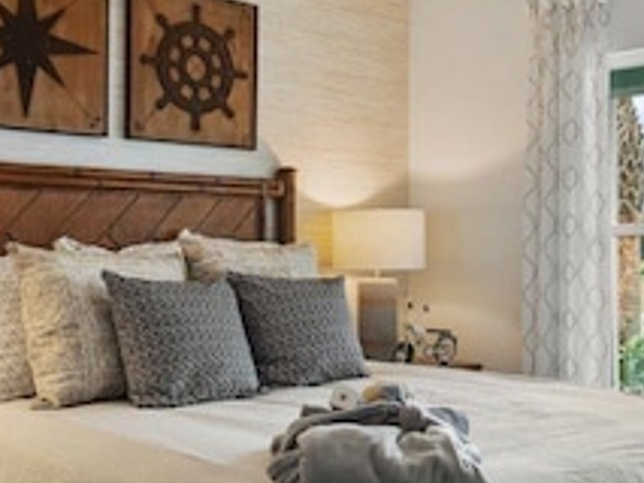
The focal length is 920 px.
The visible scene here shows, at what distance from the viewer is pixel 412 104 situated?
4802 mm

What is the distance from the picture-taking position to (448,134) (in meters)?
4.63

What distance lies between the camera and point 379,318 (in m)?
4.16

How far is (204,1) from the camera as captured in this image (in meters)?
3.94

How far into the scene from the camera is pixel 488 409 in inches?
101

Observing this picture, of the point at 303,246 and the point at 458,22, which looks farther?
the point at 458,22

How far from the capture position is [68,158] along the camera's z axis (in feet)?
11.8

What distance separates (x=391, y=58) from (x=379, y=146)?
46cm

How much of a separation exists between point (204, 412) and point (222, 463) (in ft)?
2.01

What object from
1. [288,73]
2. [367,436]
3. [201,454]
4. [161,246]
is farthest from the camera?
[288,73]

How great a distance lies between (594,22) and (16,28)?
2.32m

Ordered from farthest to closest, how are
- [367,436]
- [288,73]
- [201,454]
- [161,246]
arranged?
[288,73] → [161,246] → [201,454] → [367,436]

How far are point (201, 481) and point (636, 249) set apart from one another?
2.74 m

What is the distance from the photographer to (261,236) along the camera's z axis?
4.12 meters

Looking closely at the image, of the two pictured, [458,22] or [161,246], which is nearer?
[161,246]

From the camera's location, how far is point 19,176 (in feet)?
11.1

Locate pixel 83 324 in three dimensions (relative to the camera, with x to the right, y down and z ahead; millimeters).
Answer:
(-704, 253, 2834)

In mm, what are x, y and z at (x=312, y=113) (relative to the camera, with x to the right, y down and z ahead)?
(-28, -597, 4377)

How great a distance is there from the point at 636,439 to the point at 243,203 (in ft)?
7.52

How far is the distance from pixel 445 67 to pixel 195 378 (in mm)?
2496

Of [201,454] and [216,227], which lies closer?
[201,454]

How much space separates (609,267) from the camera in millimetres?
3950

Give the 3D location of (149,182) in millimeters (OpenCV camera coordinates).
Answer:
(-665, -227, 3734)
